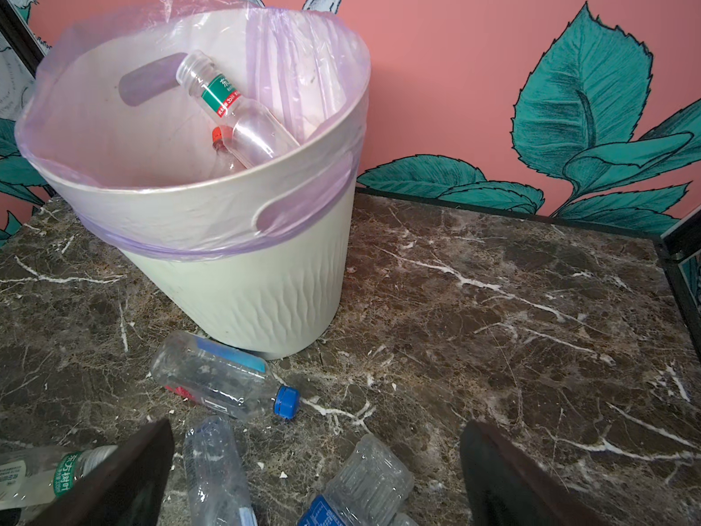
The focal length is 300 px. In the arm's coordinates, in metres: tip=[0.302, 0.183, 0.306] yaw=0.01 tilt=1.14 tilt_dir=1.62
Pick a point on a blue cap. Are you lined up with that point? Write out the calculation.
Blue cap: pixel (286, 406)
Where the gripper would land, going straight down: (334, 492)
Gap right in the picture ≈ -0.050 m
Gap up in the picture ≈ 0.076 m
Picture right, in the arm's axes = (cos(yaw), sin(yaw)) = (cos(0.01), sin(0.01)) = (1.000, 0.010)
Picture up, in the arm's axes = (-sin(yaw), cos(yaw)) = (-0.010, 1.000)
Move = gap right × picture right + gap up × picture up = -0.050 × (1.000, 0.010) + 0.076 × (-0.010, 1.000) = (-0.051, 0.075) m
Goal = tip + move = (0.302, 0.183) + (-0.051, 0.075) = (0.251, 0.258) m
Length of the move = √((-0.051)² + 0.075²) = 0.091 m
Lined up (within 0.02 m)? 0.091 ≥ 0.02, so no
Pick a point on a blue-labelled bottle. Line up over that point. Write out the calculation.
Blue-labelled bottle: pixel (363, 497)
Where the gripper would land, going straight down: (334, 492)
Gap right in the picture ≈ 0.027 m
Gap up in the picture ≈ -0.004 m
Picture right, in the arm's axes = (cos(yaw), sin(yaw)) = (cos(0.01), sin(0.01)) = (1.000, 0.010)
Picture up, in the arm's axes = (-sin(yaw), cos(yaw)) = (-0.010, 1.000)
Move = gap right × picture right + gap up × picture up = 0.027 × (1.000, 0.010) + (-0.004) × (-0.010, 1.000) = (0.027, -0.004) m
Goal = tip + move = (0.302, 0.183) + (0.027, -0.004) = (0.329, 0.179) m
Length of the move = √(0.027² + (-0.004)²) = 0.027 m
Already lined up (within 0.02 m)? 0.027 ≥ 0.02, so no
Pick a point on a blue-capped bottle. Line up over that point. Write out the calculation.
Blue-capped bottle: pixel (209, 372)
Where the gripper would land, going straight down: (334, 492)
Gap right in the picture ≈ -0.151 m
Gap up in the picture ≈ 0.118 m
Picture right, in the arm's axes = (cos(yaw), sin(yaw)) = (cos(0.01), sin(0.01)) = (1.000, 0.010)
Picture up, in the arm's axes = (-sin(yaw), cos(yaw)) = (-0.010, 1.000)
Move = gap right × picture right + gap up × picture up = -0.151 × (1.000, 0.010) + 0.118 × (-0.010, 1.000) = (-0.152, 0.116) m
Goal = tip + move = (0.302, 0.183) + (-0.152, 0.116) = (0.150, 0.299) m
Length of the move = √((-0.152)² + 0.116²) = 0.191 m
Already lined up (within 0.02 m)? 0.191 ≥ 0.02, so no
